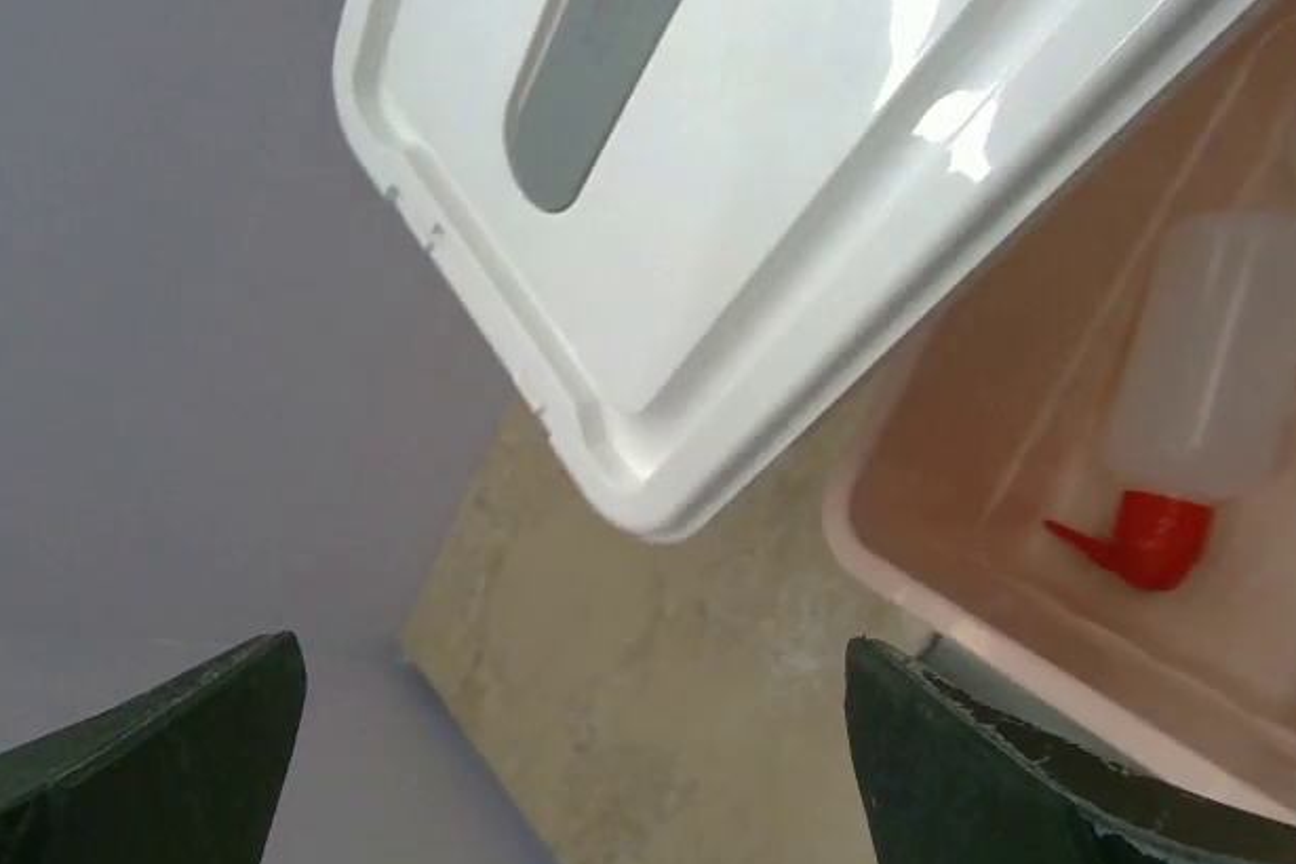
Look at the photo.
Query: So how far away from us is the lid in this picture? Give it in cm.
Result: About 23.5 centimeters.
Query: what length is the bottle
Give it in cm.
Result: About 15.1 centimeters.
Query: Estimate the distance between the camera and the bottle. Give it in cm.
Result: About 35.4 centimeters.
